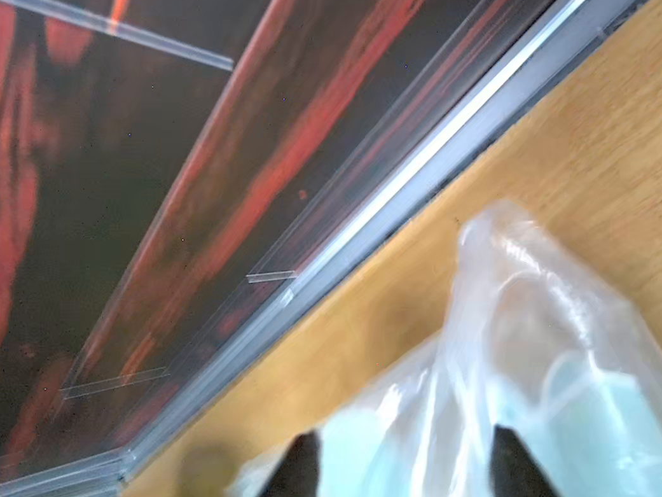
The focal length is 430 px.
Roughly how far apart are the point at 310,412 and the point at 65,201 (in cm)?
25.6

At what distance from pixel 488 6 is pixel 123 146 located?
21.7cm

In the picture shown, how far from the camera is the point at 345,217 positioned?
1.267ft

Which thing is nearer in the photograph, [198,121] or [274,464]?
[198,121]

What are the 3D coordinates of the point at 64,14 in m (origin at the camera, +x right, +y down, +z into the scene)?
(-0.103, -0.086, 0.178)

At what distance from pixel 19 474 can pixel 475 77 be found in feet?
2.81

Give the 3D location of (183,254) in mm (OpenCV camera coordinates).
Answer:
(-112, 3, 358)

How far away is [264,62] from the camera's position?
8.75 inches

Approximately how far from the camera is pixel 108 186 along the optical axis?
26.7cm

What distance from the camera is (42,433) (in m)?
0.62

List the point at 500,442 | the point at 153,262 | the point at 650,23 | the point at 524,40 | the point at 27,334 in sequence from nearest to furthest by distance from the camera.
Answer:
1. the point at 500,442
2. the point at 650,23
3. the point at 524,40
4. the point at 153,262
5. the point at 27,334

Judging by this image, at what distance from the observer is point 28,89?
20.1 cm

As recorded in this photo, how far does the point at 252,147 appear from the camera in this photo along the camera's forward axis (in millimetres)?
275

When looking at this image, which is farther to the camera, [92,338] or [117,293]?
[92,338]

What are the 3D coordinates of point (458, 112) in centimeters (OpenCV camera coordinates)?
(9.3, -9.1, 29.1)

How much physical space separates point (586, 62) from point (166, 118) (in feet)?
0.76

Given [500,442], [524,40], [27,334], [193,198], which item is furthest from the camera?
[27,334]

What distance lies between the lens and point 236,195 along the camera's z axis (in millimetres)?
312

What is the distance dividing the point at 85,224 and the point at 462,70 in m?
0.26

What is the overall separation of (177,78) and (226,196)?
0.10m

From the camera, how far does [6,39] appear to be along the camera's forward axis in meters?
0.18

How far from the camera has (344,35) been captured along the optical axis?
0.22 metres

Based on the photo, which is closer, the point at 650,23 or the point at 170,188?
the point at 650,23
